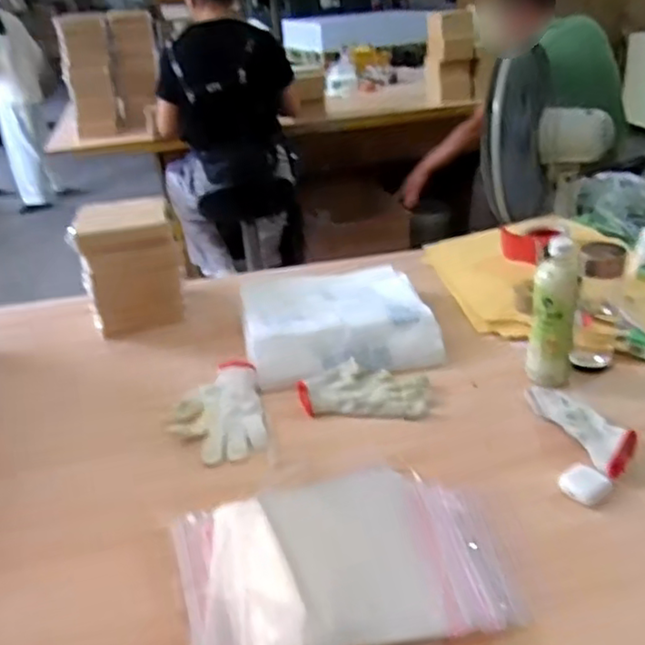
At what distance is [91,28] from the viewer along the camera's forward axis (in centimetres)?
249.5

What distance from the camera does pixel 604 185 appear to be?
1.358 metres

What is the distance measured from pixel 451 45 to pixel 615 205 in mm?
1636

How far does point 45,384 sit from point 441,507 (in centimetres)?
73.5

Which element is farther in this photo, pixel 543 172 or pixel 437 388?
pixel 543 172

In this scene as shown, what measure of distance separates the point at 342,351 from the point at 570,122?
2.809ft

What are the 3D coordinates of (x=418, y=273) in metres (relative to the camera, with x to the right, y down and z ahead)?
(0.198, -0.100, 1.340)

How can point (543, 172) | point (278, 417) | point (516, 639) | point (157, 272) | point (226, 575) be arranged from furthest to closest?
1. point (543, 172)
2. point (157, 272)
3. point (278, 417)
4. point (226, 575)
5. point (516, 639)

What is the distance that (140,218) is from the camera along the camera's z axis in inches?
43.80

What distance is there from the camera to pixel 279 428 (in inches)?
35.41

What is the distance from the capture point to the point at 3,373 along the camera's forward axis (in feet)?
3.584

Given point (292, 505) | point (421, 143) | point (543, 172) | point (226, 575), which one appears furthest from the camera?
point (421, 143)

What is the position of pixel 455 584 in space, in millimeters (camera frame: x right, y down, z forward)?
(129, 254, 629)

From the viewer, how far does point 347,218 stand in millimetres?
2796

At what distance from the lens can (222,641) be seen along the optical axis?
0.595 m

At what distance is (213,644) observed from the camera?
1.948 ft

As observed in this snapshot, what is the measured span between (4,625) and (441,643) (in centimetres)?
45.1

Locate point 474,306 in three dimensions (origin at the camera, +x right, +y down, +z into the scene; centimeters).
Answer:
(27.7, -2.9, 118.0)

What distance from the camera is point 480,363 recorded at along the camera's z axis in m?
1.020

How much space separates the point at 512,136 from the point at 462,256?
0.348 metres

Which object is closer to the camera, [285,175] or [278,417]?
[278,417]

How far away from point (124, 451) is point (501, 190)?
3.241 feet

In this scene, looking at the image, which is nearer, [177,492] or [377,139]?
[177,492]
